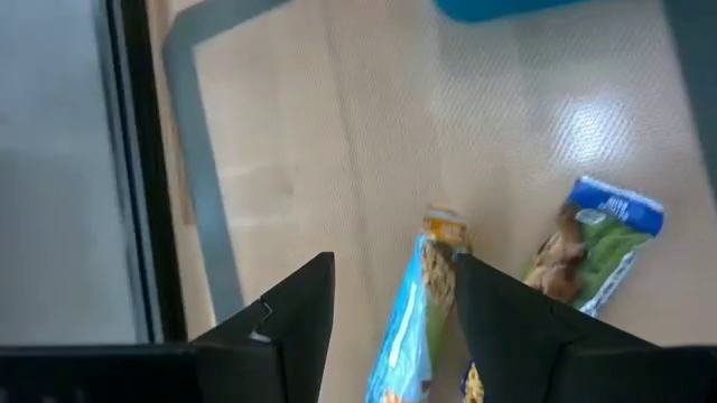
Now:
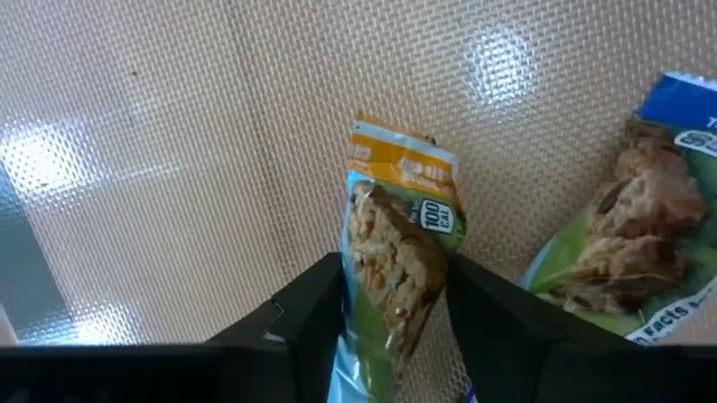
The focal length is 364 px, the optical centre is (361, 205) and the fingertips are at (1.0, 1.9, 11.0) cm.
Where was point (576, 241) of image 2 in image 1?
[527, 269]
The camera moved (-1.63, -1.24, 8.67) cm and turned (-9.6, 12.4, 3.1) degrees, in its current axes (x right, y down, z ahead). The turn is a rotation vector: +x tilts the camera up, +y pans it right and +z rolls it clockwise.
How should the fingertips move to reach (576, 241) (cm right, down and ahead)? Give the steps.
In image 1: (527, 269)
Lens distortion: small
Corrected for the turn = (527, 269) rotated by (9.6, -12.4, -3.1) degrees = (439, 199)
Disparity in x = 439 - 576 = -137 px
Pixels from centre = 439 - 361 = 78 px
Depth = (focal length × move right - pixels from centre × move ahead) / disparity = (364 × (-1.63) - 78 × 8.67) / (-137) = (-593.32 - 676.26) / (-137) = -1269.58 / (-137) = 9.3 cm
Right of the camera = (x - centre x) × depth / focal length = (576 - 361) × 9.3 / 364 = 5.5 cm
Down from the camera = (y - centre y) × depth / focal length = (241 - 205) × 9.3 / 364 = 0.9 cm
Offset = (right, down, depth) - fingertips = (5.5, 0.9, 9.3) - (1.0, 1.9, 11.0) = (4.5, -1.0, -1.7) cm
Between the fingers? maybe
